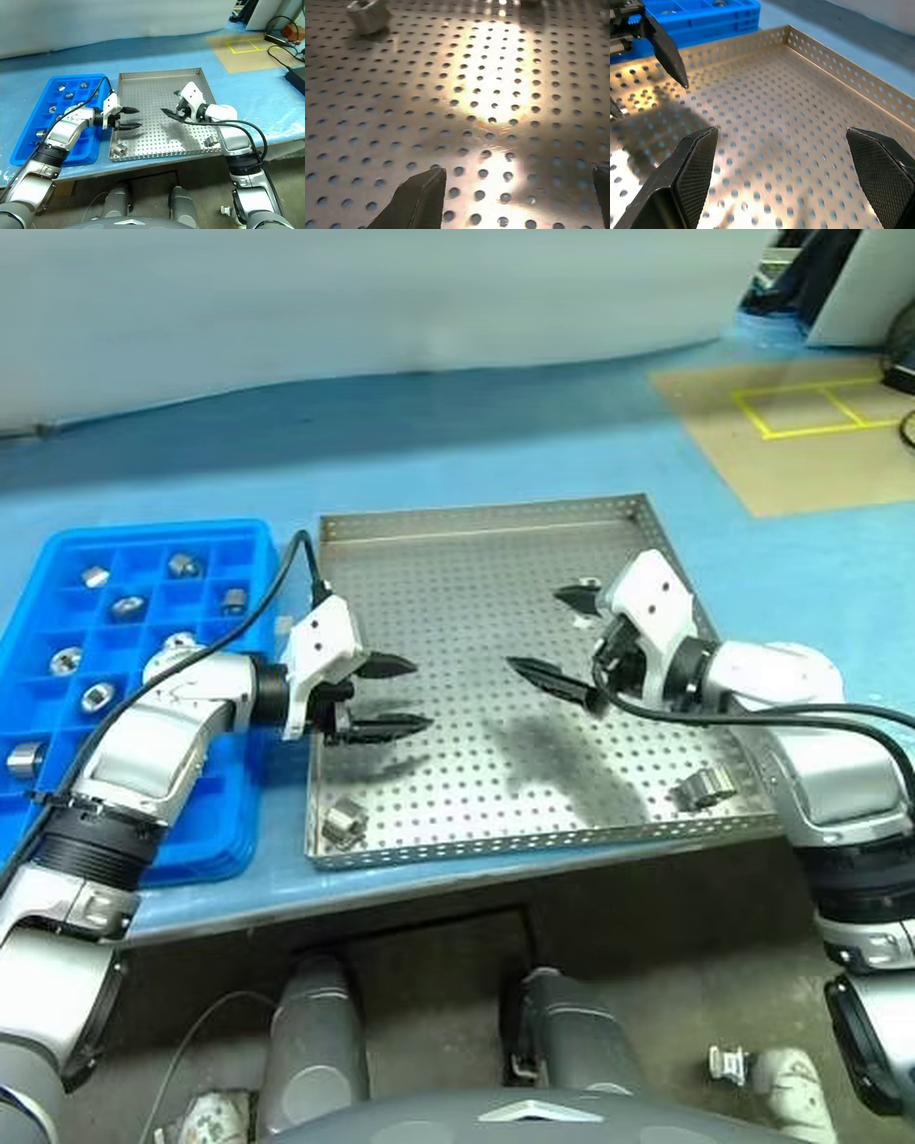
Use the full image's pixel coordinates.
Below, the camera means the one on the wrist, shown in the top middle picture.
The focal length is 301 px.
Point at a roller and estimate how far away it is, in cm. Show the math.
Pixel: (368, 14)
Edges: (352, 21), (386, 9)
Size in the image = sqrt((386 - 352)^2 + (21 - 9)^2) = 36 px
Physical size ≈ 3.4 cm
Depth = focal length * physical size / size in the image = 301 * 3.4 / 36 = 28.4 cm
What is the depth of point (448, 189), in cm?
17.7
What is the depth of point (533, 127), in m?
0.206
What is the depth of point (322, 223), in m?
0.164
